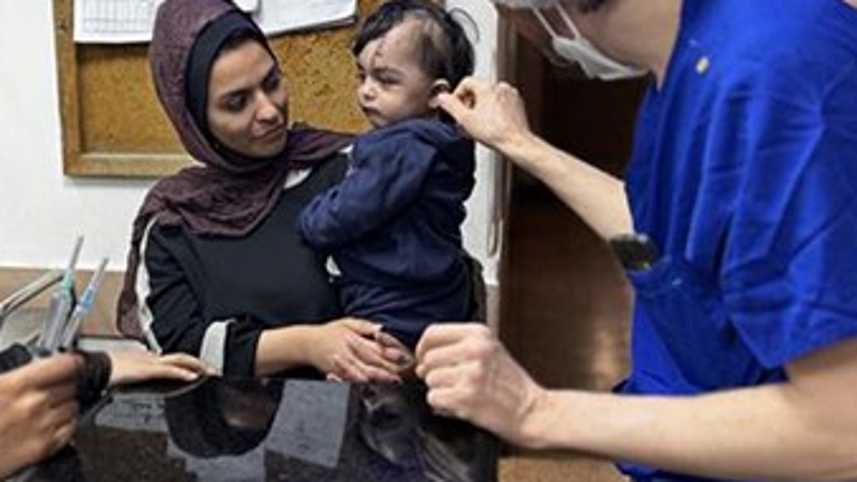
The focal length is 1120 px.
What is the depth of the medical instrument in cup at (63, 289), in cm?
104.4
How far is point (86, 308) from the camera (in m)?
1.050
